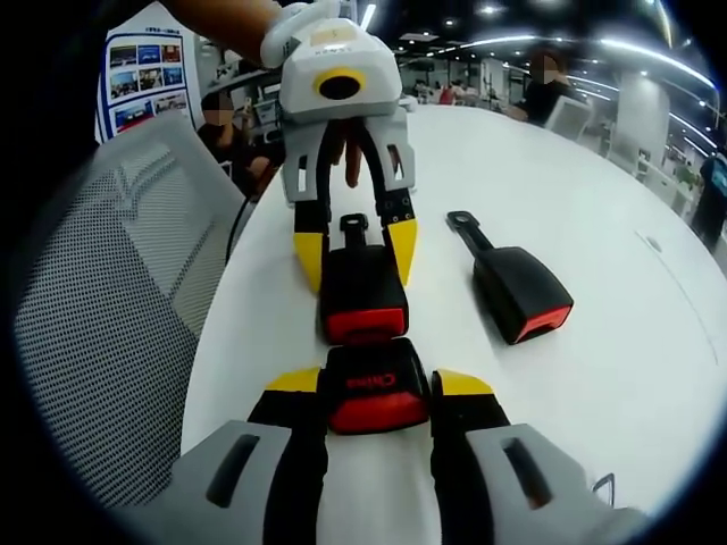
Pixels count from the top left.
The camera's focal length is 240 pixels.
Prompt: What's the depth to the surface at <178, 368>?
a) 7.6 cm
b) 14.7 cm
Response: b)

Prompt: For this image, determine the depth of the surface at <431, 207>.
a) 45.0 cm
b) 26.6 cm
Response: b)

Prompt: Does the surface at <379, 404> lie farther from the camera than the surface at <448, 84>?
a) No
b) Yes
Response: a)

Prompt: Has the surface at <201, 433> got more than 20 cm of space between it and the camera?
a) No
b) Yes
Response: a)

